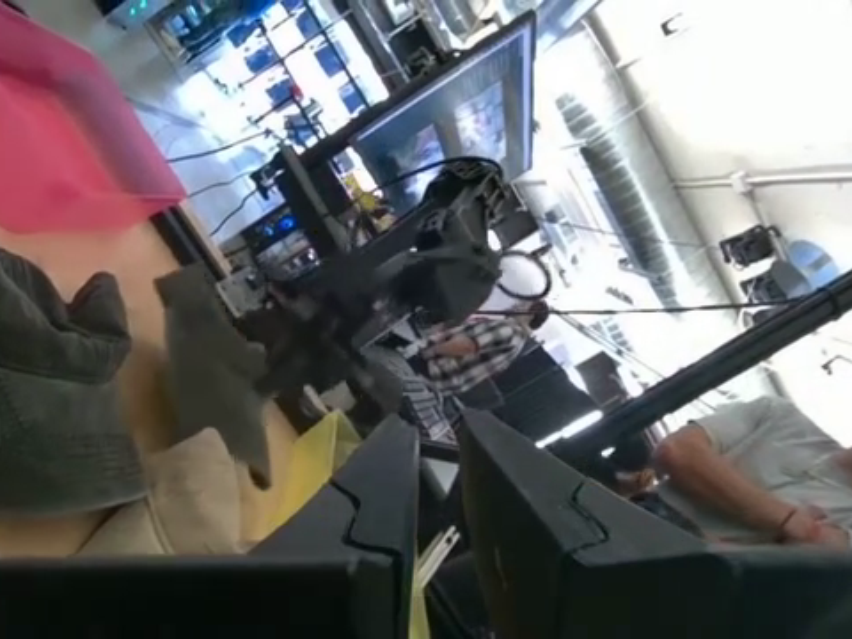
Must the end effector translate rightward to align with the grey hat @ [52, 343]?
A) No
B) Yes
A) No
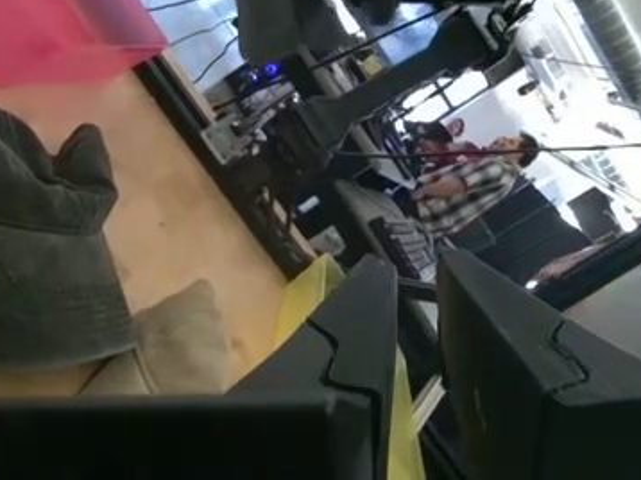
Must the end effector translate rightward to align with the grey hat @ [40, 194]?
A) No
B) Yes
A) No
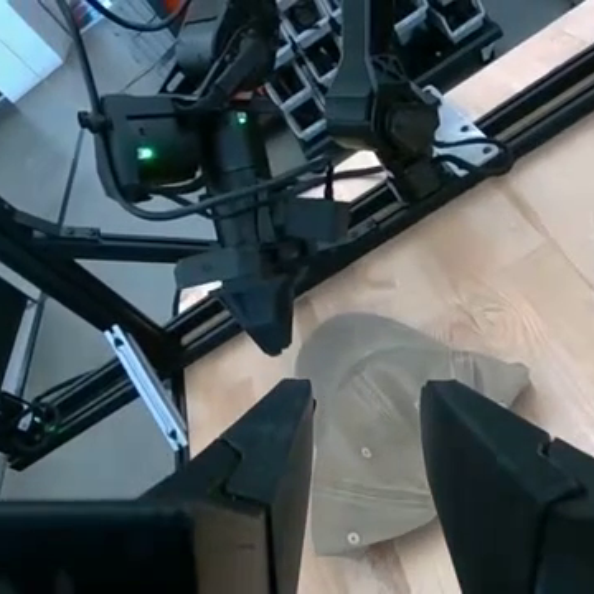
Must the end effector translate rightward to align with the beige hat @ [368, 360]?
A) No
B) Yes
B) Yes
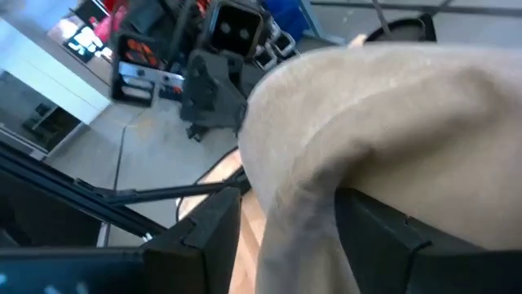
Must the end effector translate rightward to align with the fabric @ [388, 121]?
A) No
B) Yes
B) Yes
